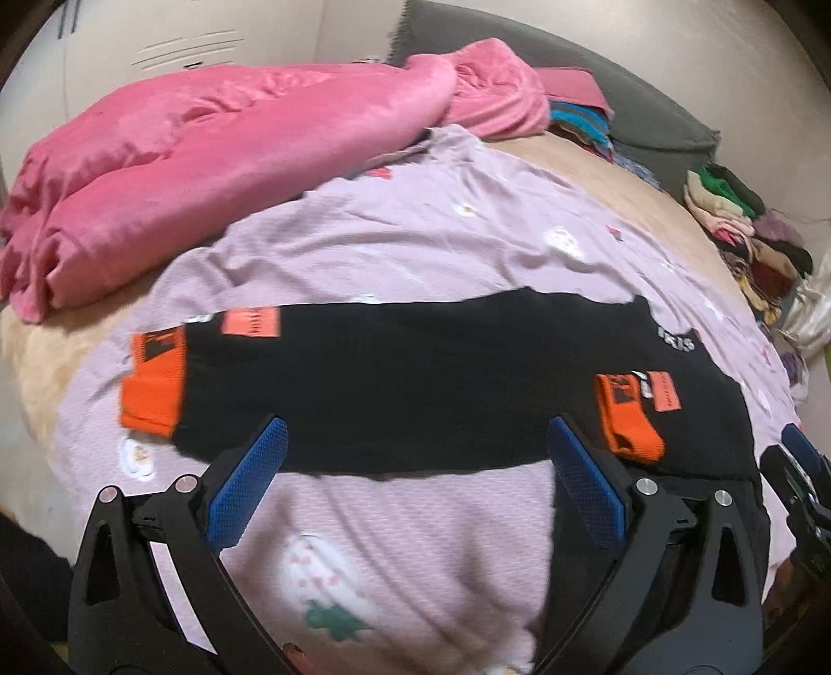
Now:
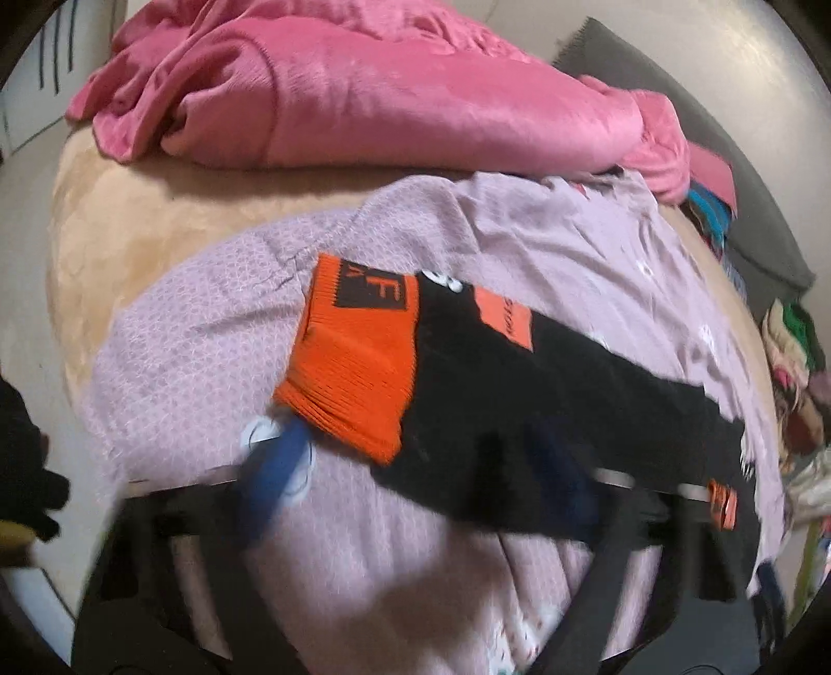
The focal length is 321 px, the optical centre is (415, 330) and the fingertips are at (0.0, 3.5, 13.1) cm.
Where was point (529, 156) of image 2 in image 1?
[289, 180]
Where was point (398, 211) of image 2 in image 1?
[172, 286]
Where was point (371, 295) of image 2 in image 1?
[160, 347]
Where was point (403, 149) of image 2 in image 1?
[176, 238]
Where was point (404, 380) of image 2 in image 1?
[177, 389]
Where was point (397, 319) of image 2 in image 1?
[173, 355]
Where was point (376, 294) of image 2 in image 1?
[162, 345]
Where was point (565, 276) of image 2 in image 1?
[327, 263]
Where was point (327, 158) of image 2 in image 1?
[133, 271]
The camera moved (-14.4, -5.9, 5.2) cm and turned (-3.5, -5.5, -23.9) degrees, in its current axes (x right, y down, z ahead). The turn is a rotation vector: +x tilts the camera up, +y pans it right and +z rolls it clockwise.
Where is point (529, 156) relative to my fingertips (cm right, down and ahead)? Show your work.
Match in image 1: (289, 180)
Lens distortion: too large to triangulate
Depth by eye: about 25.7 cm
Right of the camera: about 10.8 cm
Down from the camera: about -16.5 cm
Offset = (right, down, depth) - fingertips = (10.8, -16.5, 25.7) - (0.0, 3.5, 13.1) = (10.8, -20.0, 12.6) cm
Would closing now pinch that exact spot? no
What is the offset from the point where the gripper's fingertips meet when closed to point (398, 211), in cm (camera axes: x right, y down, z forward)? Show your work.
Match in image 1: (172, 286)
Lens distortion: too large to triangulate
Depth by eye: about 17.9 cm
Right of the camera: about -1.0 cm
Down from the camera: about -7.0 cm
Offset = (right, down, depth) - fingertips = (-1.0, -7.0, 17.9) - (0.0, 3.5, 13.1) = (-1.0, -10.5, 4.8) cm
Would closing now pinch that exact spot? no
